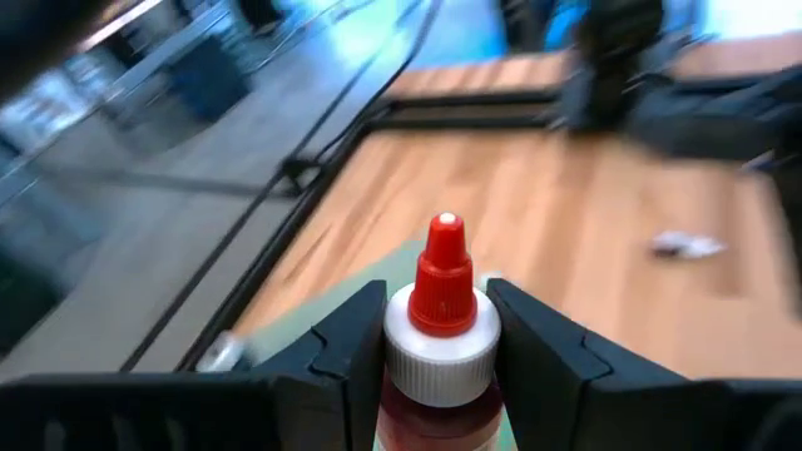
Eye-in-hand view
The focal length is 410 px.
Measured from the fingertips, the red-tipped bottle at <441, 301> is 2.6 centimetres away.
